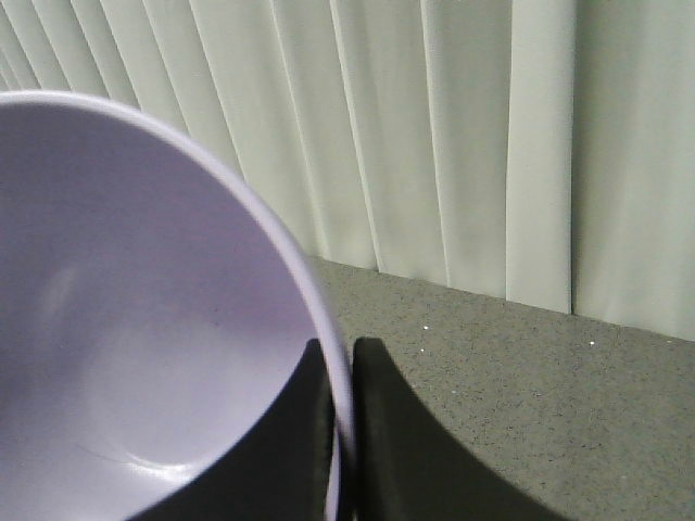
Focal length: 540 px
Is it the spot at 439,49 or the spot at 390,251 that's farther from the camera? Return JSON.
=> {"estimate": "spot at 390,251"}
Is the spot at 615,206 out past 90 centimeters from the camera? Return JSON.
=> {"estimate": false}
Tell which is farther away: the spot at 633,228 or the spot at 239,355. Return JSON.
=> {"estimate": "spot at 633,228"}
